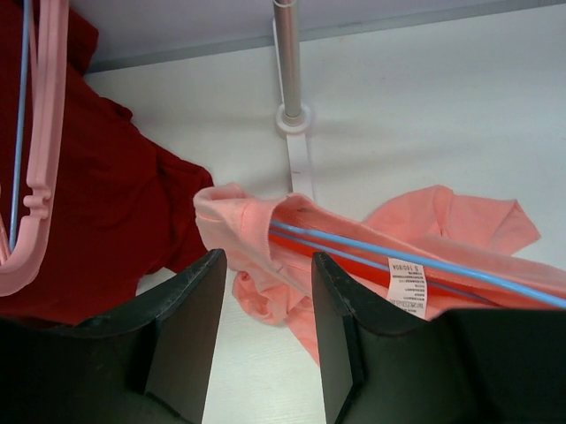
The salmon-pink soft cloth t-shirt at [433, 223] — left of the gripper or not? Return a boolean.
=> false
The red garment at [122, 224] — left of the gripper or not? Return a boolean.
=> true
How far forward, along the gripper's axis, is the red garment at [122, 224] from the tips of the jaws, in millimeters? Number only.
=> 193
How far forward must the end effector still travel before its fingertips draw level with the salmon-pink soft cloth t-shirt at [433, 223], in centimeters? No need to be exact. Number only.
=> 23
